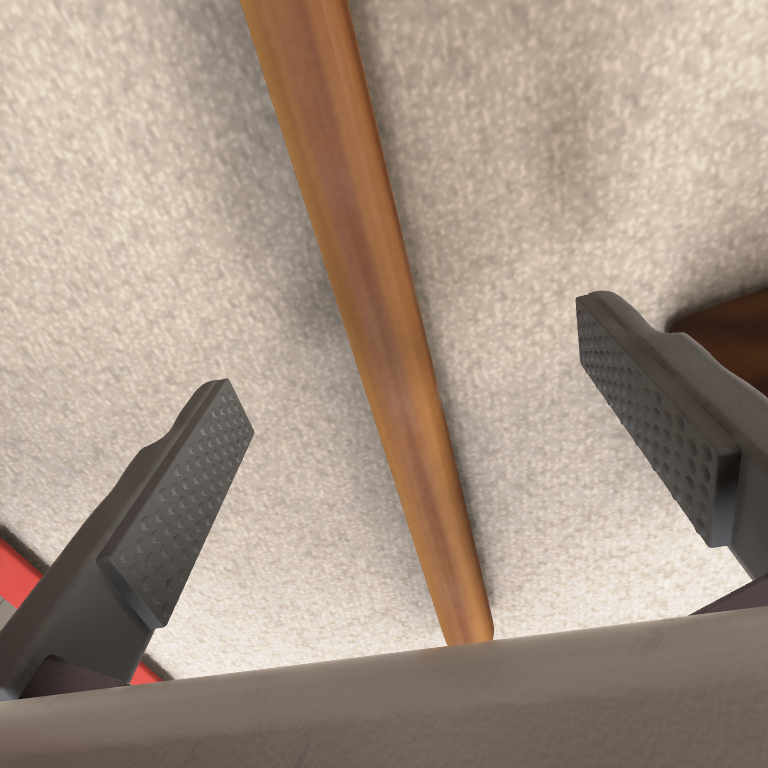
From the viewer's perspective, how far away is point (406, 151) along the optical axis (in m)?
0.172

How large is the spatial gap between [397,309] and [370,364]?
2.4 cm

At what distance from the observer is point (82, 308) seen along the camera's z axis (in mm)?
208

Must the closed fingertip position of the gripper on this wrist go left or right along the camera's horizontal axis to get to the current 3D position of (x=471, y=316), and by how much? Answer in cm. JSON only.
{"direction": "right", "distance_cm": 3.2}

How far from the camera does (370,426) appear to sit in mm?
232

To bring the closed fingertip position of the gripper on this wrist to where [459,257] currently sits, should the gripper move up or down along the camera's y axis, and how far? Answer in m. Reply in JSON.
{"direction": "up", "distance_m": 0.046}

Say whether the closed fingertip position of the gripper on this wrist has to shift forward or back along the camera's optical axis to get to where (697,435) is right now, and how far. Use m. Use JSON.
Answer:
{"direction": "back", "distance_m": 0.068}

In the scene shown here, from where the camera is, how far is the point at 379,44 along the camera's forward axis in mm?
157

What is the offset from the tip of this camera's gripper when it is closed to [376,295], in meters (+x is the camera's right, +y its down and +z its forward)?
(-0.008, -0.027, 0.022)

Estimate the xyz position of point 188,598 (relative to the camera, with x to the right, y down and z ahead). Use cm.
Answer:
(-12.4, 13.6, 30.4)

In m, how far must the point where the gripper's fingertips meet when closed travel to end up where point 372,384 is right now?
0.043

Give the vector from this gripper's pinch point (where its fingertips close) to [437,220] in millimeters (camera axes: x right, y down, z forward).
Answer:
(16, -59, 38)

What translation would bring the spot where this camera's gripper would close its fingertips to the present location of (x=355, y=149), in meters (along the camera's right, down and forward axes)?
(-0.014, -0.068, 0.001)

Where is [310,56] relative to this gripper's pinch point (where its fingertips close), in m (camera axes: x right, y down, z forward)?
(-0.026, -0.088, -0.012)

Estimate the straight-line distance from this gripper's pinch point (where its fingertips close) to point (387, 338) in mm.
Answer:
33

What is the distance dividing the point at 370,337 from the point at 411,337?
15 millimetres

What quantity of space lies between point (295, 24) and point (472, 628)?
274mm

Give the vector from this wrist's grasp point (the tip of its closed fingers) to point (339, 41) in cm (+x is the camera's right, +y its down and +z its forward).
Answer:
(-1.8, -9.3, -1.1)

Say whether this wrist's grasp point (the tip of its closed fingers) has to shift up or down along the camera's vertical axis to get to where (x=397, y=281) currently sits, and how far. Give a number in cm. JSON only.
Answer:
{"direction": "up", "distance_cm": 3.2}

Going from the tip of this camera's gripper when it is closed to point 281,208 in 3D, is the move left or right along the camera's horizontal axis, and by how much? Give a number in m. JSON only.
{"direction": "left", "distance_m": 0.044}
